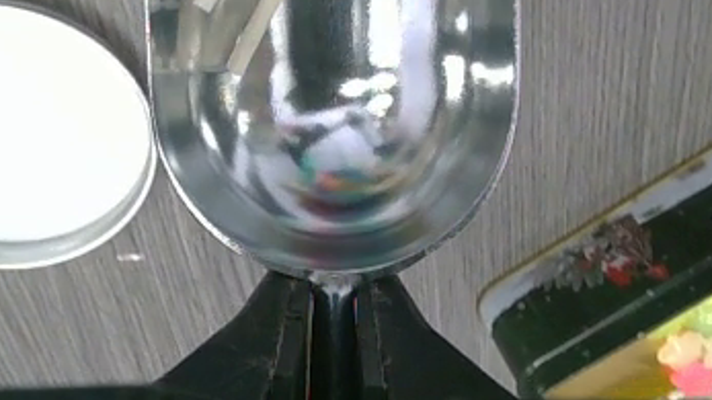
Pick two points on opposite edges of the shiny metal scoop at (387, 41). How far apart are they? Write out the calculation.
Real size ≈ 5.5 cm
Endpoints: (151, 52), (518, 35)
Size in pixels = √((518 − 151)² + (52 − 35)²) = 367 px
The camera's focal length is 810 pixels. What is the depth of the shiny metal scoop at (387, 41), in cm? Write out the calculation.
Distance = focal length × real size / size in pixels = 810 × 5.5 / 367 = 12.1 cm
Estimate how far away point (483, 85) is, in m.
0.12
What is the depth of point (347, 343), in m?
0.11
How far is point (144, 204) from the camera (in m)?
0.26
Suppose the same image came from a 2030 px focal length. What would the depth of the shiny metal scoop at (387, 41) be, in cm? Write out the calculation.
Distance = focal length × real size / size in pixels = 2030 × 5.5 / 367 = 30.4 cm
